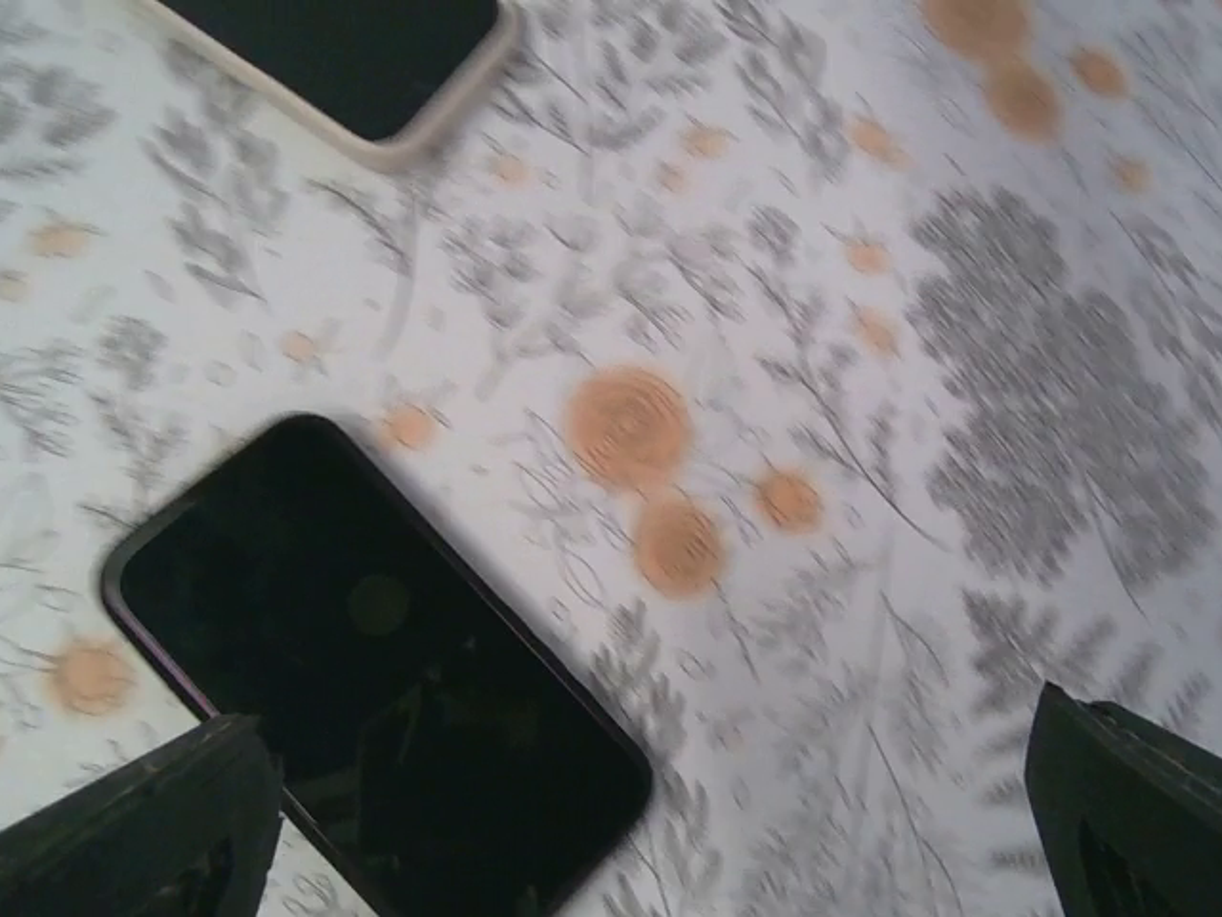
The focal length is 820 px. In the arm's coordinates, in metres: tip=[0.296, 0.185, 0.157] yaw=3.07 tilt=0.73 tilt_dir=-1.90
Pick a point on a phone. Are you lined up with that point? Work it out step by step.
Phone: at (302, 606)
Where the gripper would land if lowered straight down: (564, 716)
Offset right in the picture ~ -0.072 m
Offset up in the picture ~ 0.029 m
Picture right, in the arm's axes = (cos(yaw), sin(yaw)) = (cos(3.07), sin(3.07)) = (-0.997, 0.072)
Picture up, in the arm's axes = (-sin(yaw), cos(yaw)) = (-0.072, -0.997)
Move = offset right * picture right + offset up * picture up = -0.072 * (-0.997, 0.072) + 0.029 * (-0.072, -0.997) = (0.070, -0.034) m
Goal = tip + move = (0.296, 0.185) + (0.070, -0.034) = (0.366, 0.151) m
Distance to move = sqrt(0.070**2 + (-0.034)**2) = 0.078 m
Lined up (within 0.02 m)? 0.078 >= 0.02, so no
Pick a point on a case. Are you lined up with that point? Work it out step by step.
Case: at (394, 153)
Where the gripper would land if lowered straight down: (564, 716)
Offset right in the picture ~ -0.058 m
Offset up in the picture ~ 0.168 m
Picture right, in the arm's axes = (cos(yaw), sin(yaw)) = (cos(3.07), sin(3.07)) = (-0.997, 0.072)
Picture up, in the arm's axes = (-sin(yaw), cos(yaw)) = (-0.072, -0.997)
Move = offset right * picture right + offset up * picture up = -0.058 * (-0.997, 0.072) + 0.168 * (-0.072, -0.997) = (0.046, -0.172) m
Goal = tip + move = (0.296, 0.185) + (0.046, -0.172) = (0.342, 0.013) m
Distance to move = sqrt(0.046**2 + (-0.172)**2) = 0.178 m
Lined up (within 0.02 m)? 0.178 >= 0.02, so no
